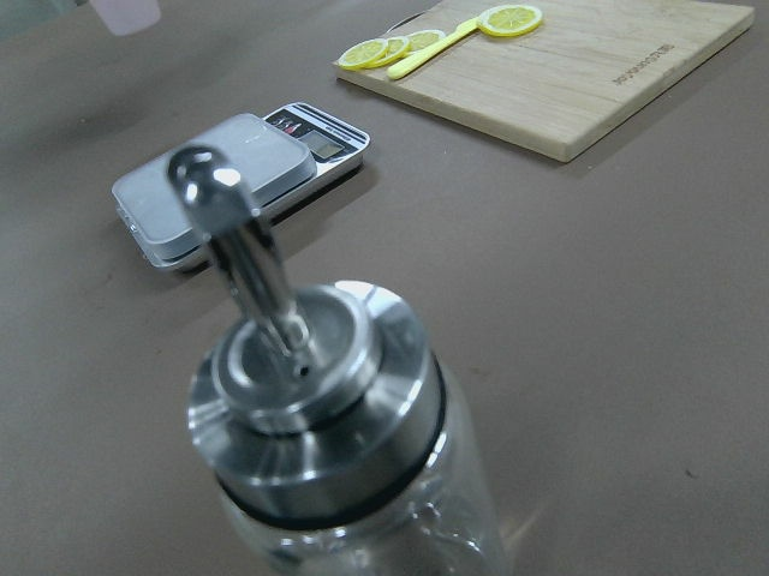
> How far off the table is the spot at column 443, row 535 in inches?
Around 4.7 in
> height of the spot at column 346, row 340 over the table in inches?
Around 6.7 in
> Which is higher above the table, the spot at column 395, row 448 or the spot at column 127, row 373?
The spot at column 395, row 448
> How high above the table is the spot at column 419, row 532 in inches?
Around 5.1 in
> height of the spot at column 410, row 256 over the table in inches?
Around 0.0 in
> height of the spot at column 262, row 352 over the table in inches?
Around 6.8 in
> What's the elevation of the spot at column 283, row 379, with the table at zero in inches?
Around 6.7 in
